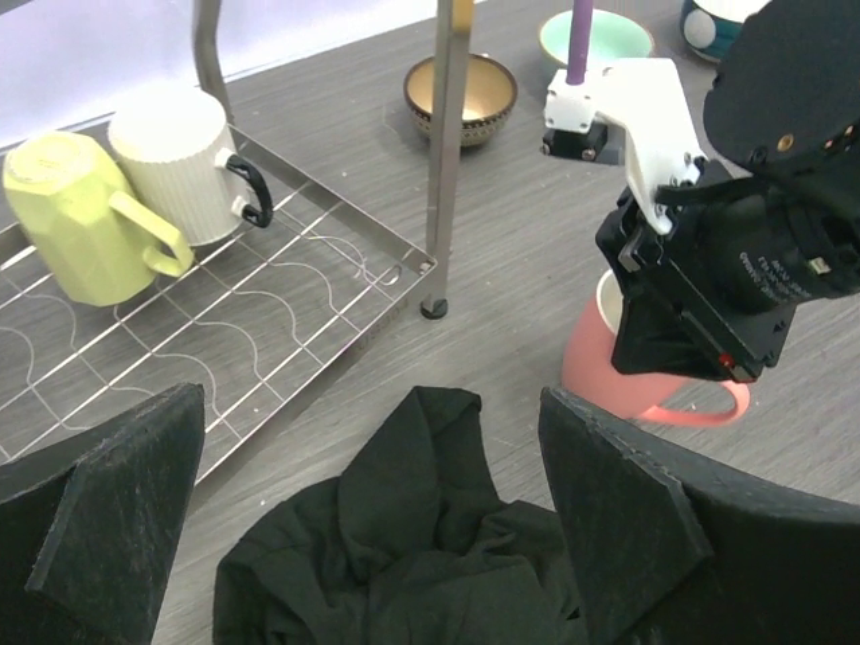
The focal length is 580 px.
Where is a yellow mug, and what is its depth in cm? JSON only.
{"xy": [97, 234], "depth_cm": 39.8}
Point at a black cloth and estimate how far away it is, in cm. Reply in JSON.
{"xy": [307, 585], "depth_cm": 29.7}
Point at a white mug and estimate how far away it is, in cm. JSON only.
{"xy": [188, 174], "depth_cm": 42.1}
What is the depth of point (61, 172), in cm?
37.5
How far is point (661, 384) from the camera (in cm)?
36.9
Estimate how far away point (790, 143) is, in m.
0.158
